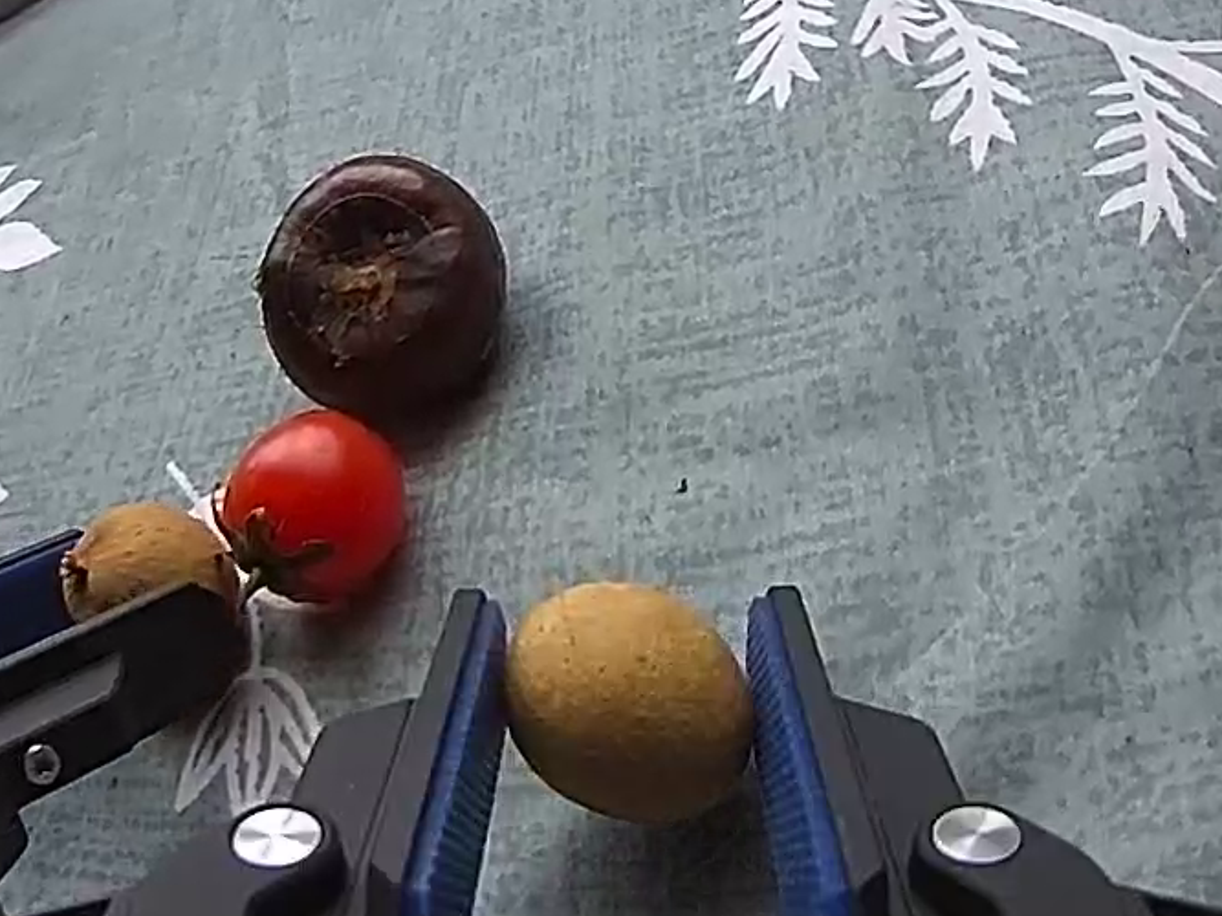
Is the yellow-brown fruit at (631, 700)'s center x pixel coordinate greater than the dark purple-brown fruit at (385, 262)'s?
yes
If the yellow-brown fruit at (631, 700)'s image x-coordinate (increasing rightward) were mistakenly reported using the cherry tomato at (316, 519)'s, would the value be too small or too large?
too small
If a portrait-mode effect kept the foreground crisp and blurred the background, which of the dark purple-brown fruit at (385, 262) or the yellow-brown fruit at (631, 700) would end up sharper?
the yellow-brown fruit
